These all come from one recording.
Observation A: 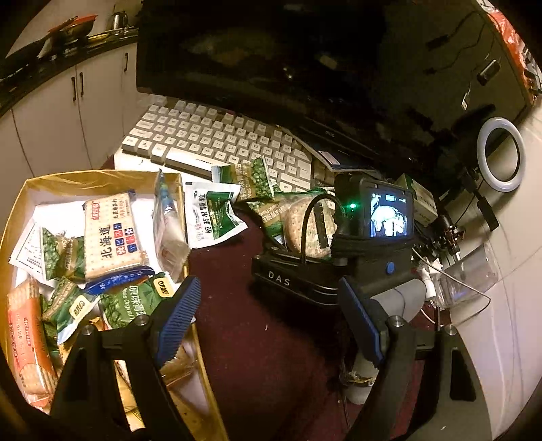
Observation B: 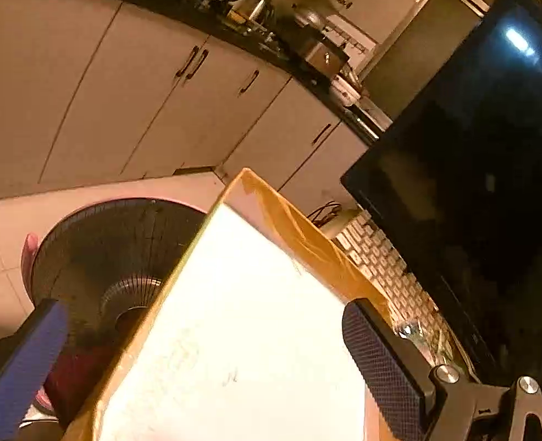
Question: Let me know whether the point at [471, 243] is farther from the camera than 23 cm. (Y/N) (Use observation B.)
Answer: Y

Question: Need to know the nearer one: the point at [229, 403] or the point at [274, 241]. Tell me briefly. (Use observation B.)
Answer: The point at [229, 403], by the look of it.

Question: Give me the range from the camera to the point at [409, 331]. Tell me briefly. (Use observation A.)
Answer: Looks like 6.0 cm.

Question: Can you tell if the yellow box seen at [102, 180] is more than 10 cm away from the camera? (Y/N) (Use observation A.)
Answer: Y

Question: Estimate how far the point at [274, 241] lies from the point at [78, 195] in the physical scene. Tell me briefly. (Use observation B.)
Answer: About 101.1 cm, straight-line.

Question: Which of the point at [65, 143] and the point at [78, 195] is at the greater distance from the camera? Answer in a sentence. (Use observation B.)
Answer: I think the point at [78, 195].

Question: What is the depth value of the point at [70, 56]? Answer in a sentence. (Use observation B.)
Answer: I'd estimate 64.3 cm.

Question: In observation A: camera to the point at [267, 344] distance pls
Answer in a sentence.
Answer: I'd estimate 17.8 cm.

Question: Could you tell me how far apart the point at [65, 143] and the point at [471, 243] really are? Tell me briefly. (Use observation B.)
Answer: About 102.4 cm.

